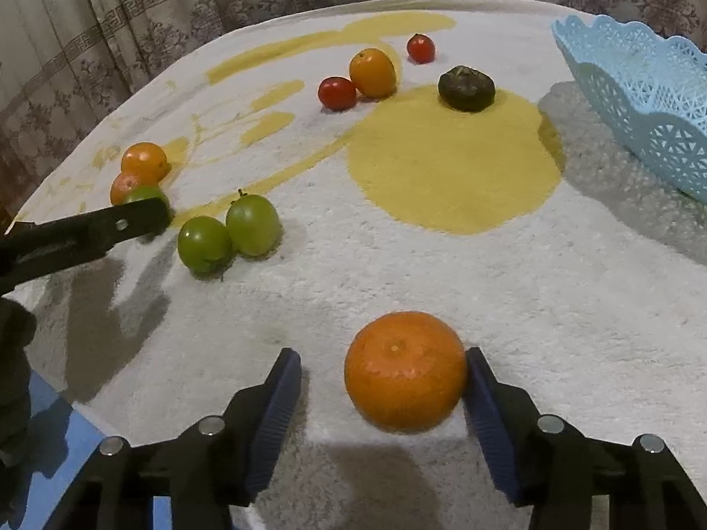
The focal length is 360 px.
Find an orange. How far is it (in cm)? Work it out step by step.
Position in the image: (406, 362)
Edge pixels: (344, 371), (466, 371)
Span in the image = 466 - 344 = 122 px
Actual span ≈ 3.7 cm
Depth = focal length × actual span / span in the image = 360 × 3.7 / 122 = 10.9 cm
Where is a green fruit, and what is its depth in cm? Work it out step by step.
Position in the image: (253, 222)
Edge pixels: (245, 255), (261, 196)
Span in the image = √((261 - 245)² + (255 - 196)²) = 61 px
Actual span ≈ 3.0 cm
Depth = focal length × actual span / span in the image = 360 × 3.0 / 61 = 17.7 cm
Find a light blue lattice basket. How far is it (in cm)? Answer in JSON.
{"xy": [662, 82], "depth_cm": 19.1}
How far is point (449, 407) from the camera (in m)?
0.102
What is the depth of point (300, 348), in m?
0.141
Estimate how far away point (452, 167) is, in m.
0.190
